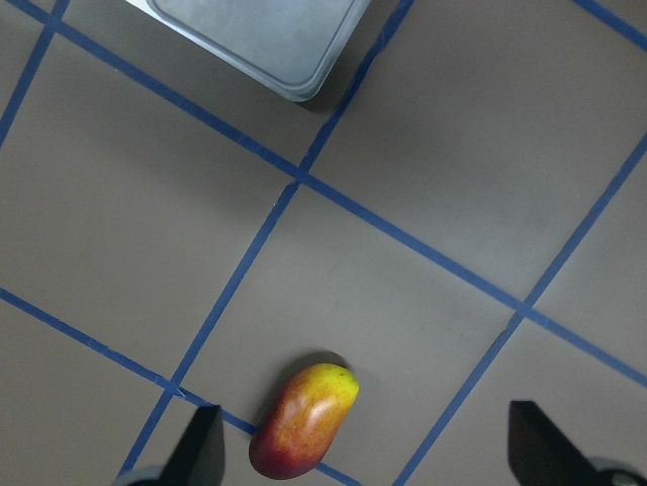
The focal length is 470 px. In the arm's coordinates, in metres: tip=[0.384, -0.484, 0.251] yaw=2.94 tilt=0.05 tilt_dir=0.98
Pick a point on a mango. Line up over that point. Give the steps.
Mango: pixel (315, 400)
Going straight down, the gripper lands at: (347, 261)
Offset right in the picture ≈ -0.028 m
Offset up in the picture ≈ -0.111 m
Picture right, in the arm's axes = (cos(yaw), sin(yaw)) = (cos(2.94), sin(2.94)) = (-0.980, 0.200)
Picture up, in the arm's axes = (-sin(yaw), cos(yaw)) = (-0.200, -0.980)
Move = offset right × picture right + offset up × picture up = -0.028 × (-0.980, 0.200) + (-0.111) × (-0.200, -0.980) = (0.050, 0.103) m
Goal = tip + move = (0.384, -0.484) + (0.050, 0.103) = (0.434, -0.381) m
Distance to move = √(0.050² + 0.103²) = 0.114 m
Lined up already (within 0.02 m)? 0.114 ≥ 0.02, so no
